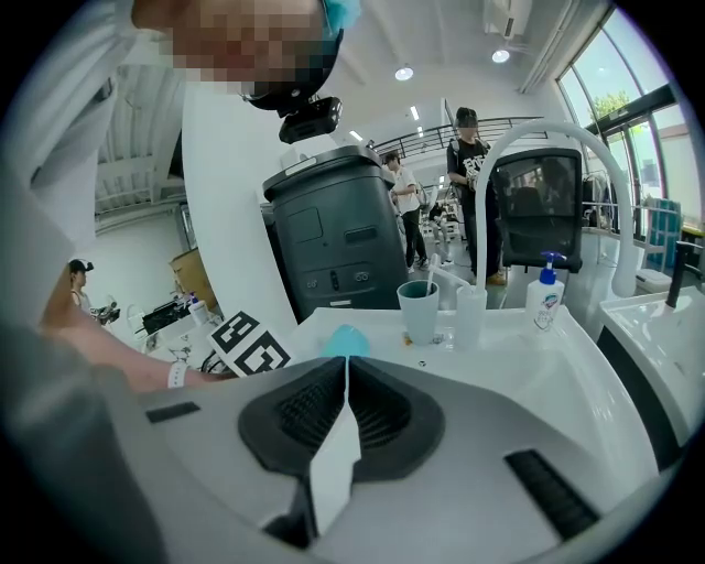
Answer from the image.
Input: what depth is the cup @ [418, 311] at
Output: about 29.3 cm
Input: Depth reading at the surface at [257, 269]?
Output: about 62.7 cm
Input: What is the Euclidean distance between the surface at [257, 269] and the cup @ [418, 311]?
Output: about 61.7 cm
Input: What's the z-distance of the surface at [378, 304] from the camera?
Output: about 67.4 cm
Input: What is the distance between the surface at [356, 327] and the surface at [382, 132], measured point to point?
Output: about 643.3 cm
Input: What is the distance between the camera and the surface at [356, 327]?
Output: about 43.3 cm
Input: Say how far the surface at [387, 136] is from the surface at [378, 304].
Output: about 621.4 cm
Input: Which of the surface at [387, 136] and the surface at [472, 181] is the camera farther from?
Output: the surface at [387, 136]
